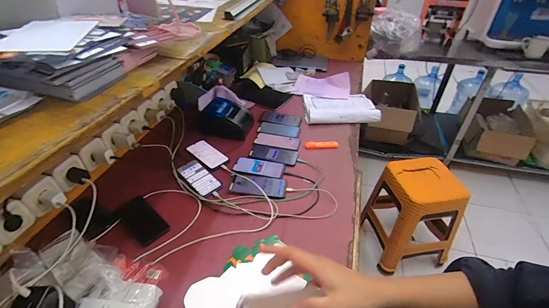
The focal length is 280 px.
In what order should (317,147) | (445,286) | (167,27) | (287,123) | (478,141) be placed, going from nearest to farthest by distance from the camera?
(445,286) < (167,27) < (317,147) < (287,123) < (478,141)

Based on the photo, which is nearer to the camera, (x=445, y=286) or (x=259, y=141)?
(x=445, y=286)

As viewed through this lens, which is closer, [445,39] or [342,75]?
[342,75]

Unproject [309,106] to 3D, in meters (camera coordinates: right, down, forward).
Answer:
(0.160, -0.213, 1.258)

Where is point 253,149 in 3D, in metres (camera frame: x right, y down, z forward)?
(-0.076, -0.015, 1.010)

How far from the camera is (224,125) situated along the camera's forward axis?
1.078 m

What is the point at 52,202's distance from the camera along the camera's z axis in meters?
0.664

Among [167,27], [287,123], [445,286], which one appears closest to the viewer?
[445,286]

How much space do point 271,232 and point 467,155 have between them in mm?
2159

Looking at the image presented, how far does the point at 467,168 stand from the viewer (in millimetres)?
2278

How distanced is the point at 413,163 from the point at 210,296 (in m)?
1.238

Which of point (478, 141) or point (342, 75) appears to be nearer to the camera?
point (342, 75)

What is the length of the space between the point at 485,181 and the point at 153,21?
2.668 meters

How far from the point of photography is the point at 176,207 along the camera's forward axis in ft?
2.599

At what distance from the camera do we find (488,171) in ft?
7.492

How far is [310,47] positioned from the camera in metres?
1.734

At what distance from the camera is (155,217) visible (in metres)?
0.764

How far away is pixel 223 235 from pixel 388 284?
1.584ft

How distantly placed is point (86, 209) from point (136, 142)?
262 mm

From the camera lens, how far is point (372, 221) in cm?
155.0

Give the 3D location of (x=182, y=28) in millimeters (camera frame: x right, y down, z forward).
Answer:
(-229, -314, 696)

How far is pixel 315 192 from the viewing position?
84.4cm

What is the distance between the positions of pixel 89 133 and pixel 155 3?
1.750 feet
